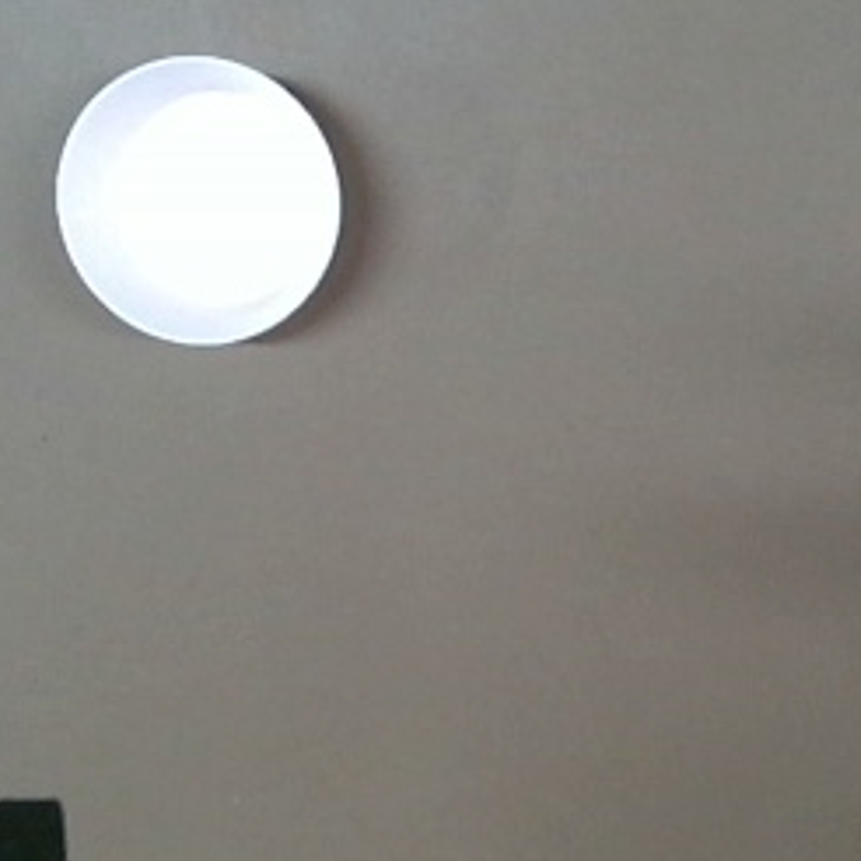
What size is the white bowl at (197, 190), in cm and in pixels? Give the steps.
True size ~ 12.2 cm
Edges: (197, 57), (197, 344)
Size in pixels = 344 - 57 = 287 px
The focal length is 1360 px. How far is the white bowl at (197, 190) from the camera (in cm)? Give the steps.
Distance = focal length * true size / size in pixels = 1360 * 12.2 / 287 = 57.8 cm
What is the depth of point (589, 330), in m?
0.616
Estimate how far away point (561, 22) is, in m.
0.594
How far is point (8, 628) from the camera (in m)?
0.646
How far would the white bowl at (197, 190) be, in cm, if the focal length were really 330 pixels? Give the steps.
Distance = focal length * true size / size in pixels = 330 * 12.2 / 287 = 14.0 cm
